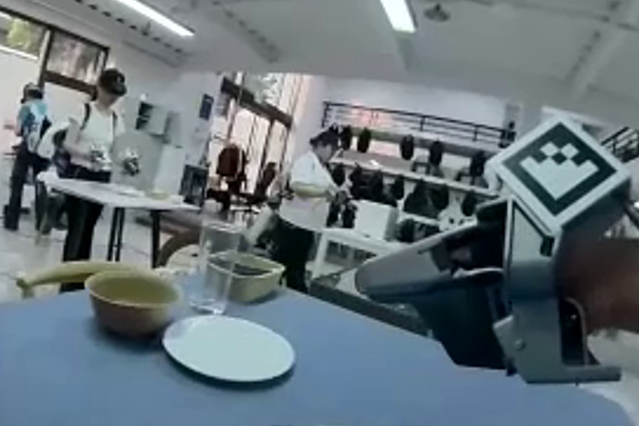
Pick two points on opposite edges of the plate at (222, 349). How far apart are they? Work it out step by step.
Actual span ≈ 14.9 cm
Edge pixels: (164, 339), (292, 360)
Span in the image = √((292 - 164)² + (360 - 339)²) = 130 px
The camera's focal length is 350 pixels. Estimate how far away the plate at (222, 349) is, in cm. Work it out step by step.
Distance from the camera = focal length · actual span / span in the image = 350 · 14.9 / 130 = 40.1 cm
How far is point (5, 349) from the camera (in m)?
0.290
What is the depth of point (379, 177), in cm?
360.0
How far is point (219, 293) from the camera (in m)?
0.519
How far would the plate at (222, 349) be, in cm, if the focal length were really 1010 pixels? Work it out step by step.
Distance from the camera = focal length · actual span / span in the image = 1010 · 14.9 / 130 = 115.8 cm
